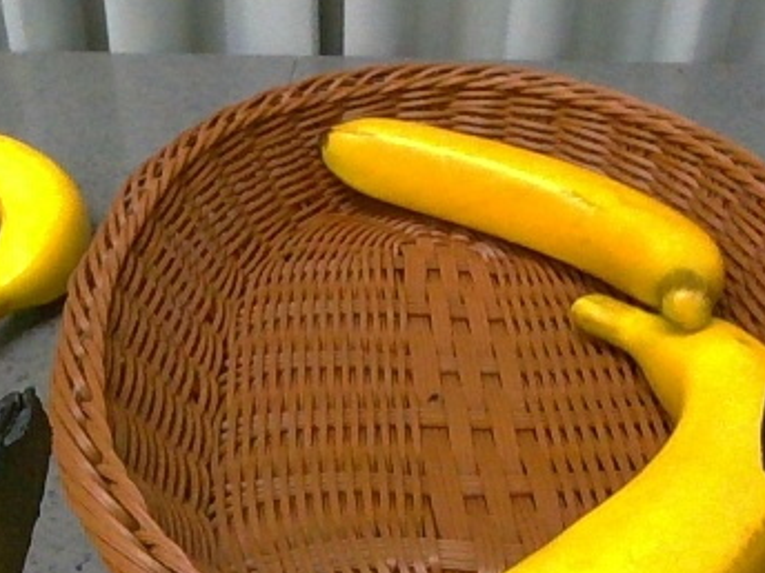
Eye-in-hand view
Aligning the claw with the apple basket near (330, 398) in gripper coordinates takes 1 millimeter left and 145 millimeters down.
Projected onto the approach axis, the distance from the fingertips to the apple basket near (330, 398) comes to 161 millimeters.
